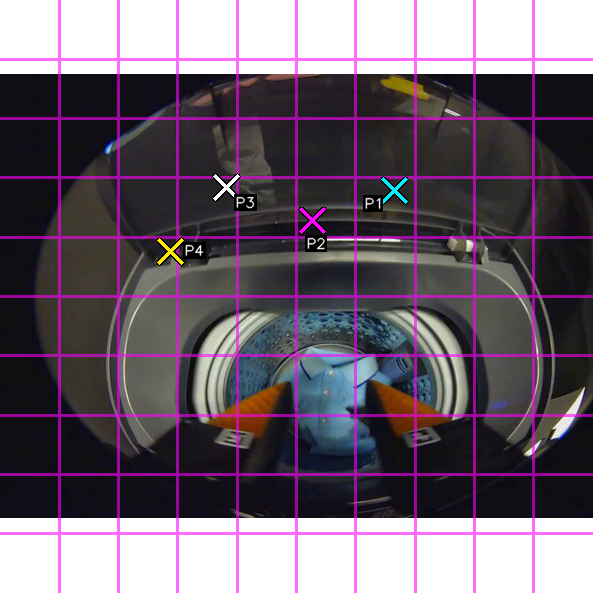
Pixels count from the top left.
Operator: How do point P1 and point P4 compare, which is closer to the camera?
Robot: Point P1
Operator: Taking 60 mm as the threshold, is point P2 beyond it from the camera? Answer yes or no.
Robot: Yes
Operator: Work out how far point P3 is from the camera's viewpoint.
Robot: 116 mm
